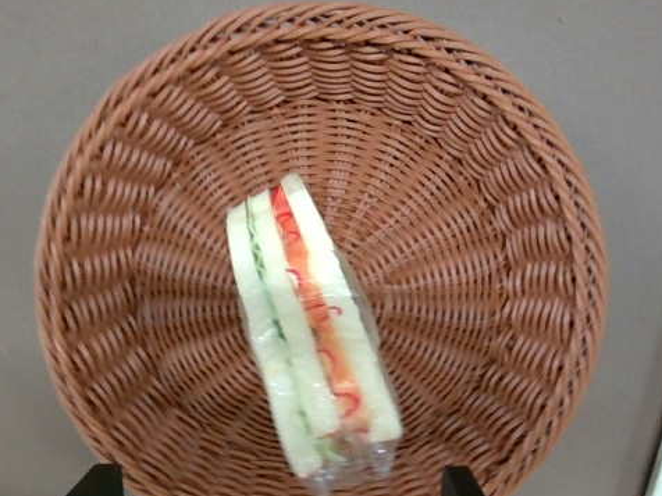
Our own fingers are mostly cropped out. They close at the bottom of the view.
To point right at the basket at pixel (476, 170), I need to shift 96 millimetres to the right and 101 millimetres up.
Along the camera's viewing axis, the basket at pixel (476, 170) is 297 millimetres out.
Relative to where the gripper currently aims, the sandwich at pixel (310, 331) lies 6 millimetres to the right and 29 millimetres up.
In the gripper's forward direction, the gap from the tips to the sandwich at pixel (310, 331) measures 67 millimetres.
